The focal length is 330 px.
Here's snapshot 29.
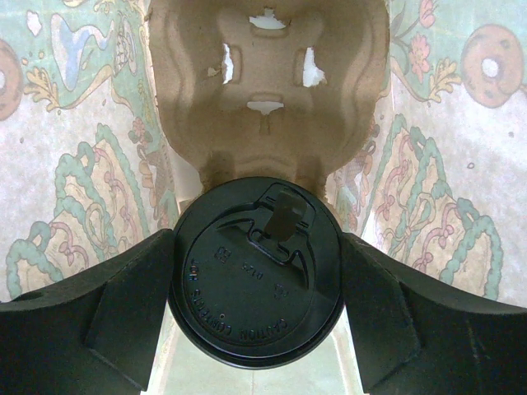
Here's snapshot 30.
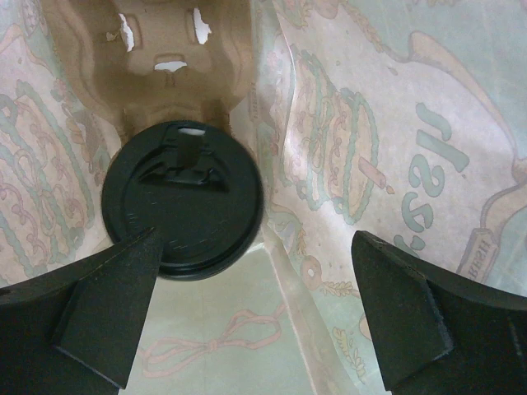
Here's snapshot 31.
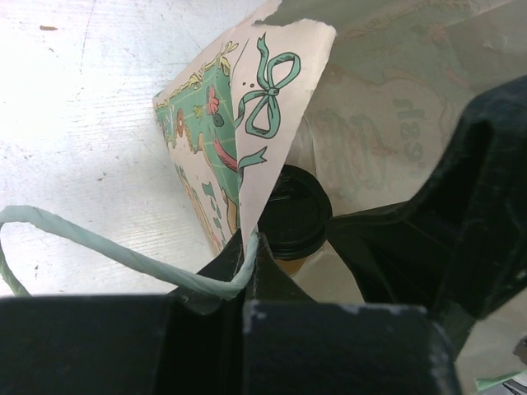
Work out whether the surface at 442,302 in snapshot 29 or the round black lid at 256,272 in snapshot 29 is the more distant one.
round black lid at 256,272 in snapshot 29
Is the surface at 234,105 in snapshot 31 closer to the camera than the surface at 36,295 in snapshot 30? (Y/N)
N.
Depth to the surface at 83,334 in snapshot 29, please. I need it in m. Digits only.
0.071
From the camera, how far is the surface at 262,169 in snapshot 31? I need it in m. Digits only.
0.096
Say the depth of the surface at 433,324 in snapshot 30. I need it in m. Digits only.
0.080
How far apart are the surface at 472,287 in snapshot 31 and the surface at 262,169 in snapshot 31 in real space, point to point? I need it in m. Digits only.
0.060
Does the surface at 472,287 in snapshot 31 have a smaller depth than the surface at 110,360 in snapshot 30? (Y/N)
Y.
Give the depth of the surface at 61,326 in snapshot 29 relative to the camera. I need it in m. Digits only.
0.063
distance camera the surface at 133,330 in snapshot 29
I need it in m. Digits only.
0.099
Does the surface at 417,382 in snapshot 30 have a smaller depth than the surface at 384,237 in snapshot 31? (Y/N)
Y.
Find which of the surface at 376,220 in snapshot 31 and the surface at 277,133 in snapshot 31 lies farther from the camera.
surface at 376,220 in snapshot 31
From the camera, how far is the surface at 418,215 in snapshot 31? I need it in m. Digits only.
0.091
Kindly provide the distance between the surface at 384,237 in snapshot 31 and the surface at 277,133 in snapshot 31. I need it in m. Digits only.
0.056
